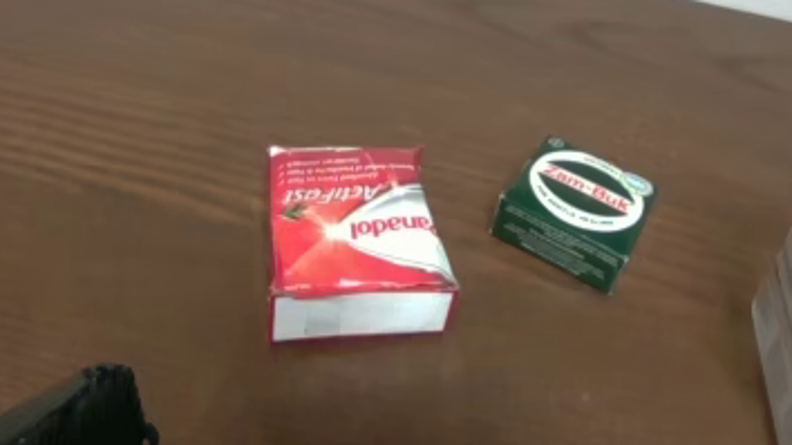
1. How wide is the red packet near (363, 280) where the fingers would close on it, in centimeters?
~6.3 cm.
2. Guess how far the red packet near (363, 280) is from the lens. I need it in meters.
~0.267 m.
